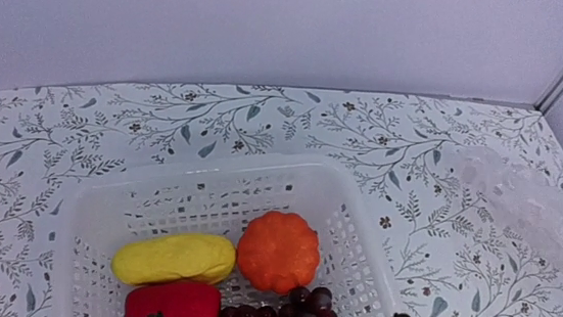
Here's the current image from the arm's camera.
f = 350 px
Input: Left or right: which direction should I push the red pepper near 188,304 to close its gap with the photo's centre line?
Output: right
Input: If a person looks straight into the lens, is the orange pumpkin near 278,258 on their right side relative to the red pepper near 188,304?
Output: no
